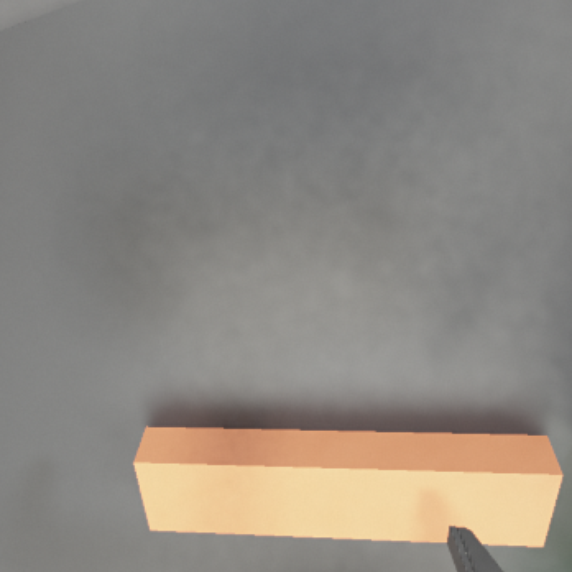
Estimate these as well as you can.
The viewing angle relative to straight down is 32 deg.
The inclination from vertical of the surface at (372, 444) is 0 deg.
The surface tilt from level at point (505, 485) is 0 deg.
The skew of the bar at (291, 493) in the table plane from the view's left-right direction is 3 deg.
